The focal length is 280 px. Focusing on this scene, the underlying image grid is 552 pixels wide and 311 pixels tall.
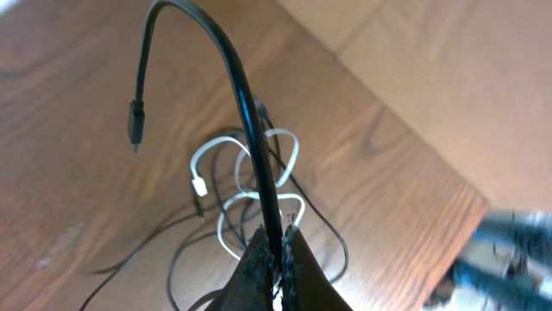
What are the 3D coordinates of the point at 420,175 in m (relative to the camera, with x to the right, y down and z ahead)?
(0.256, 0.038, 0.484)

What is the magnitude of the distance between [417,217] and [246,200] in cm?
29.4

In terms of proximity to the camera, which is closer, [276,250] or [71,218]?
[276,250]

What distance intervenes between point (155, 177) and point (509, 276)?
5.595 feet

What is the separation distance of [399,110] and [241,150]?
10.88 inches

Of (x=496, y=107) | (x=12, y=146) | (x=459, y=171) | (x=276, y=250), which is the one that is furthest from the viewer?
(x=459, y=171)

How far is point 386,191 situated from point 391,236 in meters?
0.075

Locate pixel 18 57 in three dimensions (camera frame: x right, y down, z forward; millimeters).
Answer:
(-380, -144, 414)

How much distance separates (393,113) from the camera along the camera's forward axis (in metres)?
0.488

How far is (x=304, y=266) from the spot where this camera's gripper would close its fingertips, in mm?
30

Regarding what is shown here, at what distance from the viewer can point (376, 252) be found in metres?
0.459

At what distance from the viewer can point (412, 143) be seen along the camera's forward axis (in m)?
0.488

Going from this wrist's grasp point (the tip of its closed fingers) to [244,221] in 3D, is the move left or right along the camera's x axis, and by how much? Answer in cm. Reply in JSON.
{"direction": "left", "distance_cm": 4.4}

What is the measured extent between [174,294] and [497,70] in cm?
50.2

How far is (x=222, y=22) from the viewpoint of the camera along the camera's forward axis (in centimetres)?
46.4

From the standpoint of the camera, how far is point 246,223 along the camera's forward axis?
0.435 m

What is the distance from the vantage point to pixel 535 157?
35.3 cm

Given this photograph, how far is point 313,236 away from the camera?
448 mm

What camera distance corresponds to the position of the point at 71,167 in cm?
40.8

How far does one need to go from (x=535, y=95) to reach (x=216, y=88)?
403mm

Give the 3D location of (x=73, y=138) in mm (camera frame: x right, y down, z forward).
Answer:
(-297, -23, 413)

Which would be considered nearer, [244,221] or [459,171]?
[244,221]

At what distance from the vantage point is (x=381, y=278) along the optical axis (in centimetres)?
45.7

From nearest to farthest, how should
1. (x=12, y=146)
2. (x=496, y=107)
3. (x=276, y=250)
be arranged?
1. (x=276, y=250)
2. (x=496, y=107)
3. (x=12, y=146)

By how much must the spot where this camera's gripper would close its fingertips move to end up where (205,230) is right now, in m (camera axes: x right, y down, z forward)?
(-0.103, 0.081, 0.331)

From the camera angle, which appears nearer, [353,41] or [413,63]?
[413,63]

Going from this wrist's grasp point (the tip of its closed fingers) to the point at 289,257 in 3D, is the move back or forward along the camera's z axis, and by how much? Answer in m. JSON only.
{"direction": "back", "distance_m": 0.023}
